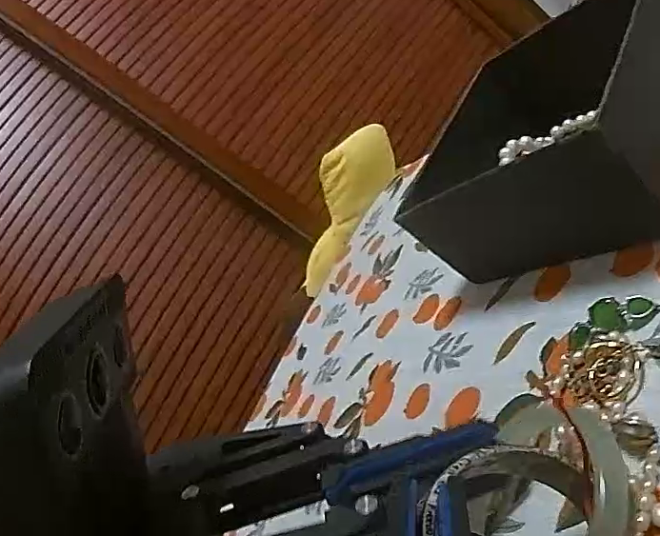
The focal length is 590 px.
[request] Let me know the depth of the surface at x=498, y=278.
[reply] 276 mm
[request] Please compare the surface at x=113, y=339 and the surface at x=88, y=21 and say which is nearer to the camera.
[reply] the surface at x=113, y=339
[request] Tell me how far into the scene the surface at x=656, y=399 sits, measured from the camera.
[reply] 154 mm
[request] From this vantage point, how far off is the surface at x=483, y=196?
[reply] 228 mm
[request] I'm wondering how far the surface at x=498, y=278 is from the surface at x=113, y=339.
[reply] 179 mm
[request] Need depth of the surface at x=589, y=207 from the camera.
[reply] 200 mm
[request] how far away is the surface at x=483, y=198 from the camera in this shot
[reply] 230 mm
